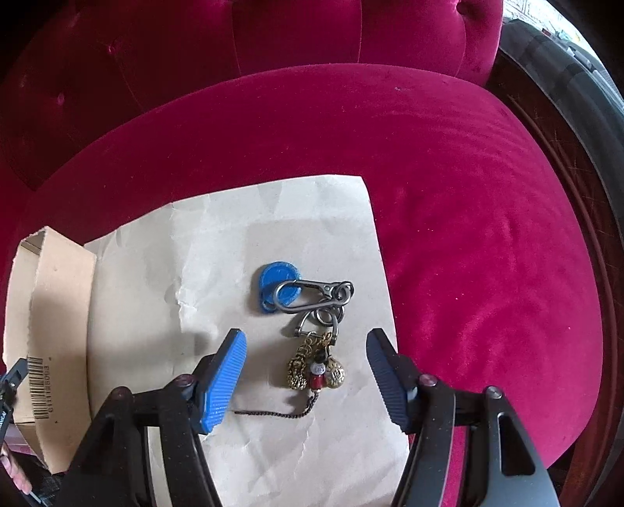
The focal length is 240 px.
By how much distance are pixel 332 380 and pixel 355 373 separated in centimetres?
1.5

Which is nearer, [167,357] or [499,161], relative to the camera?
[167,357]

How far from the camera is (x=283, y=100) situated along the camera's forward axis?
21.7cm

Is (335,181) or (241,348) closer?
(241,348)

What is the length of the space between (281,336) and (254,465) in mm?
90

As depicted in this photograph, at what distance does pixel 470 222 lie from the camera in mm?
158

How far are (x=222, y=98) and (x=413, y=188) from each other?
0.252 metres

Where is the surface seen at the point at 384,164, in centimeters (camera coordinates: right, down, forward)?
(6.3, -8.4, 17.7)

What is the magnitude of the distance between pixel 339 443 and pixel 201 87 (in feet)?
1.469

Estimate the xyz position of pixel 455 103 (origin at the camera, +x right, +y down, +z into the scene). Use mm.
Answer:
(187, -209, 209)

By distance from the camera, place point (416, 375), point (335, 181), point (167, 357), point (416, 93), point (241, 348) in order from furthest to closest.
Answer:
point (416, 93)
point (335, 181)
point (167, 357)
point (241, 348)
point (416, 375)

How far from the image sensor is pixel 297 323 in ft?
0.465

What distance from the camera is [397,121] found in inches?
7.69

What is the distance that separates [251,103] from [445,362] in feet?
1.002

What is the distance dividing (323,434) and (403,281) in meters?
0.108

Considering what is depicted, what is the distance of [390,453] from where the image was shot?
108 mm

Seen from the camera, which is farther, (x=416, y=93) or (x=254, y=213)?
(x=416, y=93)

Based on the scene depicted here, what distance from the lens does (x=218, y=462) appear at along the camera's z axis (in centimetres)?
11.1

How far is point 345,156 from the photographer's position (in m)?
0.181

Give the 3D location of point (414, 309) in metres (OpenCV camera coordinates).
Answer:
(0.068, 0.026, 0.141)

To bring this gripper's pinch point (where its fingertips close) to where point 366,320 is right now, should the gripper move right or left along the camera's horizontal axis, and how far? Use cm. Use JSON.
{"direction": "right", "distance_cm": 3.4}

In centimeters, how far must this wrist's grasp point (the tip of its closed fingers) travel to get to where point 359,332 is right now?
3.1

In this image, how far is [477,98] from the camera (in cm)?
22.0

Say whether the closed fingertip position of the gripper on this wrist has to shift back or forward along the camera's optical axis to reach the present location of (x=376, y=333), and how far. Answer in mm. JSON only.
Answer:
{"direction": "back", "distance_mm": 24}

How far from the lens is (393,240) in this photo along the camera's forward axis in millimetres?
156

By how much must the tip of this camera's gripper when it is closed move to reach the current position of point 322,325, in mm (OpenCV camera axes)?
(8, -3, 11)

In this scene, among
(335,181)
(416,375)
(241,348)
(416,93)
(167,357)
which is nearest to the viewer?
(416,375)
